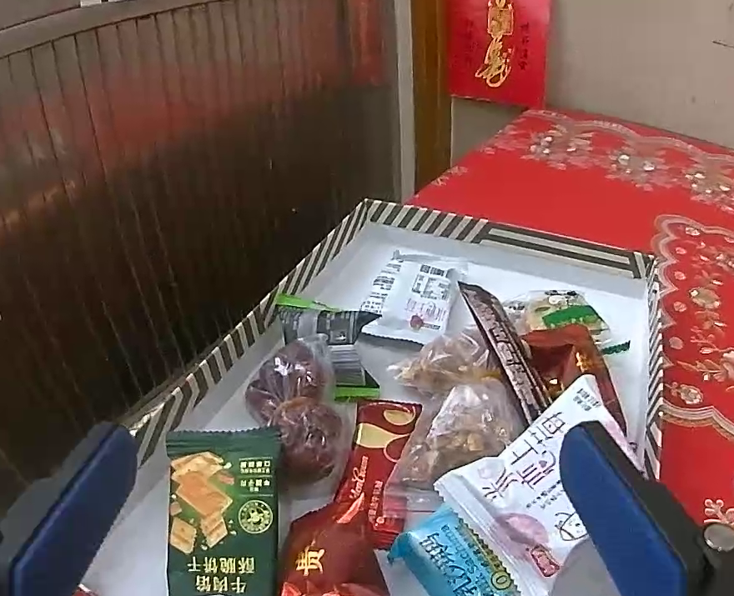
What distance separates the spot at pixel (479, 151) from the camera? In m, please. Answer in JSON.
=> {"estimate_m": 0.571}
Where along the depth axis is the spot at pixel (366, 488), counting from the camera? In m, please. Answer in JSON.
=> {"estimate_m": 0.220}
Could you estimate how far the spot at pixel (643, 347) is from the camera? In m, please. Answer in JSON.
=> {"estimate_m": 0.285}
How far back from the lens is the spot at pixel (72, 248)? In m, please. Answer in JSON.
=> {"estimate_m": 0.412}
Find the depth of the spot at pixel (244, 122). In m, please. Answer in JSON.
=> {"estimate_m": 0.549}
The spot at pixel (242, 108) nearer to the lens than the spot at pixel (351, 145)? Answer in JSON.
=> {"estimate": true}
